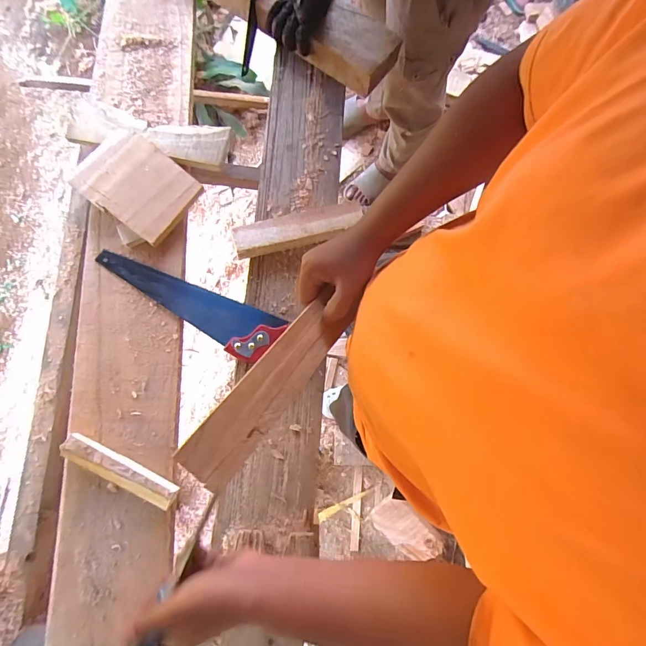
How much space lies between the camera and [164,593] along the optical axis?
366mm

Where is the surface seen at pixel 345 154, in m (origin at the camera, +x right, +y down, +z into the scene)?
(0.092, -0.690, 1.552)

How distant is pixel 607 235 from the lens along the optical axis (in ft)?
0.55

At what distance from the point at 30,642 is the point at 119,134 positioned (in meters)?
0.86

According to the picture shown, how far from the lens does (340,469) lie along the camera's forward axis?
4.164ft

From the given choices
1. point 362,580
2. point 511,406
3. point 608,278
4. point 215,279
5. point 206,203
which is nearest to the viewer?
point 608,278

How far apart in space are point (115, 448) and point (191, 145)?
1.837 ft

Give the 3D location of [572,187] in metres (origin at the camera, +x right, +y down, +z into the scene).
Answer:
(0.123, -0.067, 0.187)

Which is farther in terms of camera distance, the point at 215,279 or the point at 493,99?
the point at 215,279

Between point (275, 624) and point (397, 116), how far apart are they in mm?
1158

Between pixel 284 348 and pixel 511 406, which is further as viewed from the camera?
pixel 284 348

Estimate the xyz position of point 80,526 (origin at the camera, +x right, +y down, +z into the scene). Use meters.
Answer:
(-0.373, 0.313, 0.584)

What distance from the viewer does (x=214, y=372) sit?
1.35 metres

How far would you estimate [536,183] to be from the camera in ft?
0.70

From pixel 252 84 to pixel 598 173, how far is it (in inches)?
71.45

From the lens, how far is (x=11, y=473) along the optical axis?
76.57 inches

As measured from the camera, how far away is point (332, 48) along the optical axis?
2.480 feet

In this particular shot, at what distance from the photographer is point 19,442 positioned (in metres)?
2.01

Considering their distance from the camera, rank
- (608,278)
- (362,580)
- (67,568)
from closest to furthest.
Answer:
(608,278) → (362,580) → (67,568)

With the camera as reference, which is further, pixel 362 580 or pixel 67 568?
pixel 67 568

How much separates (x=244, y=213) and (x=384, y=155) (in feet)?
2.08

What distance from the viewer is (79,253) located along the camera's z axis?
71.5 cm

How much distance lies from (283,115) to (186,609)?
2.677 feet
